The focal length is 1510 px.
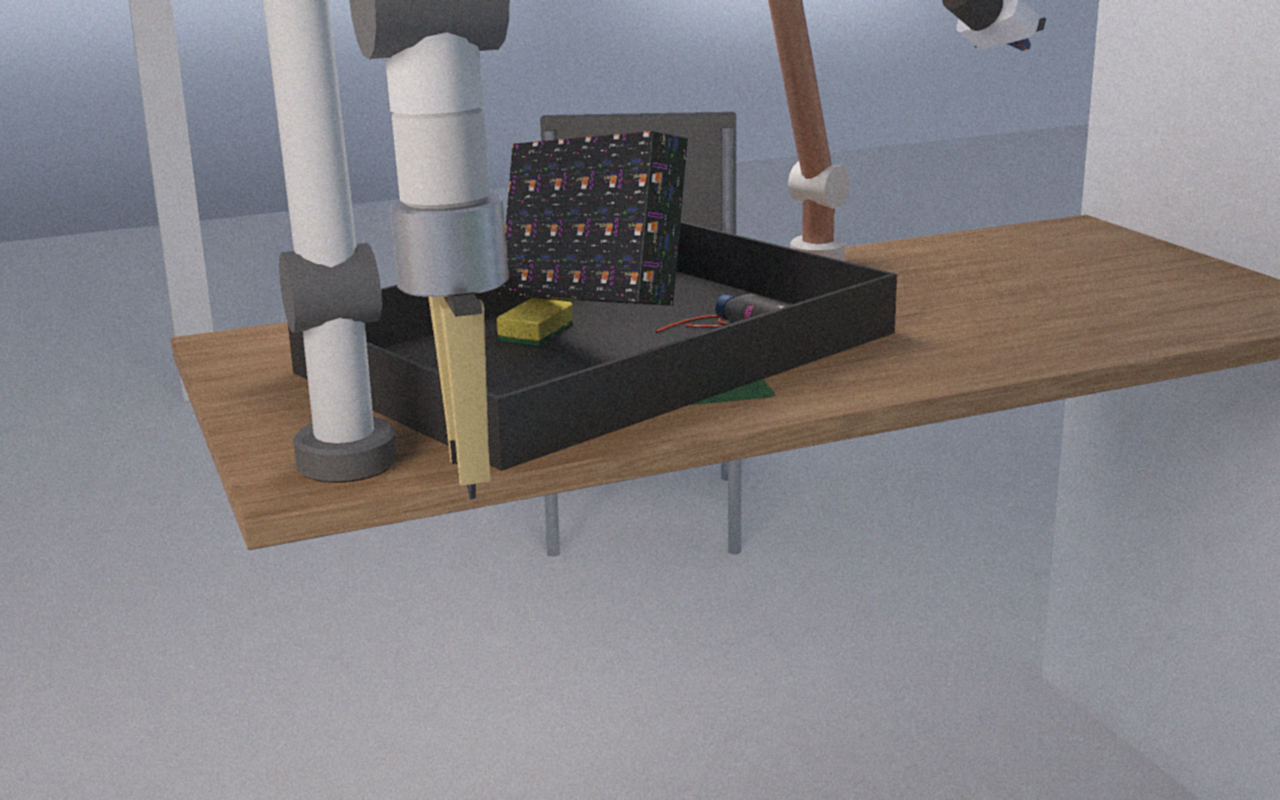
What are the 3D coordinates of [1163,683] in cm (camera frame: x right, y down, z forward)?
(82.3, 44.6, 237.8)

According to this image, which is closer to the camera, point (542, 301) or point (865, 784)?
point (542, 301)

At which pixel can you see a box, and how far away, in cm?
(596,218), 173.3 cm

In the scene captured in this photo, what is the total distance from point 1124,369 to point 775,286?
463 mm

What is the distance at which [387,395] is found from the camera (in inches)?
63.06

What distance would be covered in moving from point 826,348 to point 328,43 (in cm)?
68.9

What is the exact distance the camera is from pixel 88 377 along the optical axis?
14.026 feet

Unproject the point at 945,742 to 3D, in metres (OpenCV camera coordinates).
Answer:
(0.505, 0.566, 2.498)

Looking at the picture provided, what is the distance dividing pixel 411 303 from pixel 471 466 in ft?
2.865

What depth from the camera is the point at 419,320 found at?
1.848 m

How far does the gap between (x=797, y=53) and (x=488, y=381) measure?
0.632 m

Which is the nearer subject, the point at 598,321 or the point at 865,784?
the point at 598,321

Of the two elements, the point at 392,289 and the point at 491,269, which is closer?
the point at 491,269

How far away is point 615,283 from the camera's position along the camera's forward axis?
66.89 inches

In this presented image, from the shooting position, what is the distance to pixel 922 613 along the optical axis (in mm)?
2905

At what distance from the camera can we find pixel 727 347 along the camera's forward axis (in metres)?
1.647

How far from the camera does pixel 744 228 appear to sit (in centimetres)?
570.0

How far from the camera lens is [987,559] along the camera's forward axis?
3112 mm
